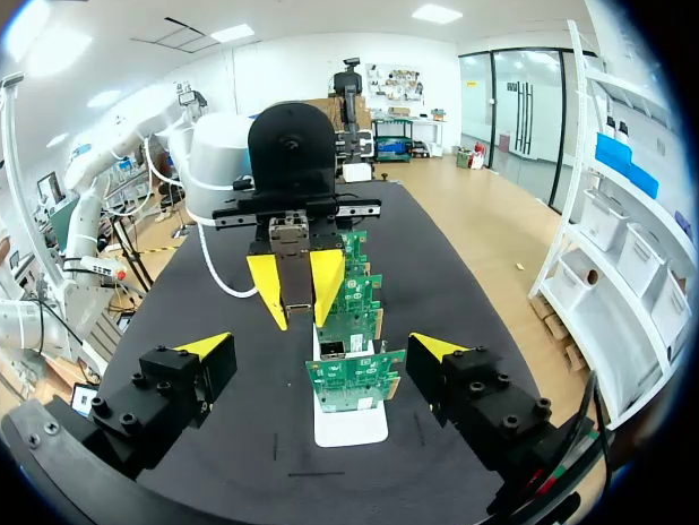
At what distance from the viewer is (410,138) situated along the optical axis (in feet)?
11.287

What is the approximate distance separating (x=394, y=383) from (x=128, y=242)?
5.512 ft

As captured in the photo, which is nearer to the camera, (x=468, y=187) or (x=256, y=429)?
(x=256, y=429)

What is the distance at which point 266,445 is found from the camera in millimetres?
197

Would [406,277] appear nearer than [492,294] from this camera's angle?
Yes

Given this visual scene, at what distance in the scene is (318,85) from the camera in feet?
9.413

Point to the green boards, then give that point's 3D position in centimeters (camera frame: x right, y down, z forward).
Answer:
(351, 373), at (0.2, 7.8, 15.4)

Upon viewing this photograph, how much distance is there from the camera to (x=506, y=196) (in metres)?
2.514

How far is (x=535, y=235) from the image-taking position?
179.7cm

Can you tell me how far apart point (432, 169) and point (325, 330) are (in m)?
3.613

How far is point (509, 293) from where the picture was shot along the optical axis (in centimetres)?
129.4

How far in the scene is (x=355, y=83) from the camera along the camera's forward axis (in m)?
1.687

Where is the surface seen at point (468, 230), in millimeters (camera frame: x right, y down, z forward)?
(1052, -272, 1902)

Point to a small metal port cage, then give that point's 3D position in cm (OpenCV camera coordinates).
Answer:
[334,350], at (-0.9, 5.5, 14.3)

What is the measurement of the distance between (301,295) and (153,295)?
0.455m

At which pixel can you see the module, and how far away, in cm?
(290, 255), 14.8 cm

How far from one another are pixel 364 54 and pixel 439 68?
136.9 centimetres

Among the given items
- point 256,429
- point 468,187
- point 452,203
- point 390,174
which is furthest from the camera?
point 390,174

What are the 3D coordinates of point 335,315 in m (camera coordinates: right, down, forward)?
(-0.013, 0.051, 0.227)

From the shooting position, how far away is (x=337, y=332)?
0.798 feet
